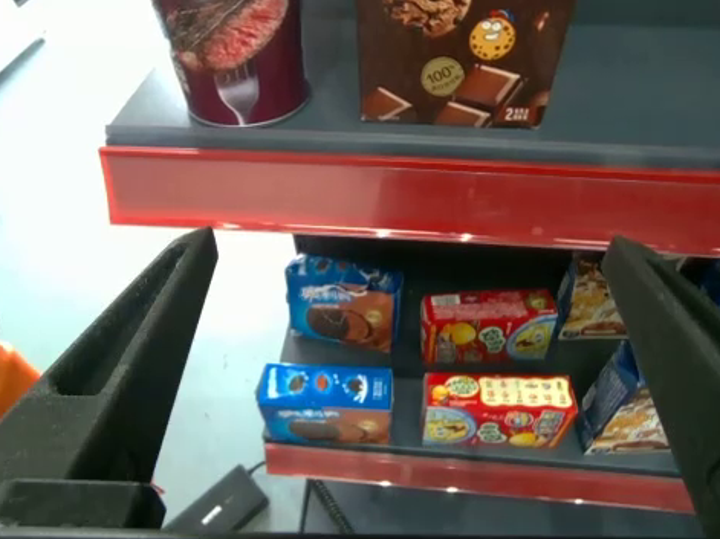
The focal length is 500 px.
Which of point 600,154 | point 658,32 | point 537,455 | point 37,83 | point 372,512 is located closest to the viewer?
point 600,154

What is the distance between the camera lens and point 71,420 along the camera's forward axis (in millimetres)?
74

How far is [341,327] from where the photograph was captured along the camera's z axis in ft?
1.946

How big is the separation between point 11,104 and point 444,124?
2271 millimetres

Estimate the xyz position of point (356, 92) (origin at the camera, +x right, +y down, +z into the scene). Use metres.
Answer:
(-0.001, -0.093, 0.265)

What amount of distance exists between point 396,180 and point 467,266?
38.8 cm

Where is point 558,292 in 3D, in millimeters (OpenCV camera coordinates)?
(229, 27, 570)

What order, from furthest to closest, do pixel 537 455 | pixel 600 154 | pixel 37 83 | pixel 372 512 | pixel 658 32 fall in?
pixel 37 83 → pixel 372 512 → pixel 537 455 → pixel 658 32 → pixel 600 154

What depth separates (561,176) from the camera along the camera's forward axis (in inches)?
8.76

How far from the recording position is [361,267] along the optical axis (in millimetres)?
584

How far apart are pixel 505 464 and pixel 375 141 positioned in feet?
1.338

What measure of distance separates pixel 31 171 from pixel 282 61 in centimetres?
183.7

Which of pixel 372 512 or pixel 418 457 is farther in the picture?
pixel 372 512

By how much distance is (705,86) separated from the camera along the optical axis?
25.9 centimetres

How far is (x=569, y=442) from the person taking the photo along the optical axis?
516mm

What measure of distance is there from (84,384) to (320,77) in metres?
0.231

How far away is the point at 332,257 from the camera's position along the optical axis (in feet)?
2.031

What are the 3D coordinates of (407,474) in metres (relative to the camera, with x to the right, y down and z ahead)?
(0.051, 0.221, 0.534)

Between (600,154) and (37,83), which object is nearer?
(600,154)

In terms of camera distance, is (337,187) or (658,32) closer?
(337,187)

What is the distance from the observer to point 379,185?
23.4cm

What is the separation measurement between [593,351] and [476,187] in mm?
446

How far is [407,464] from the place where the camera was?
1.723 feet
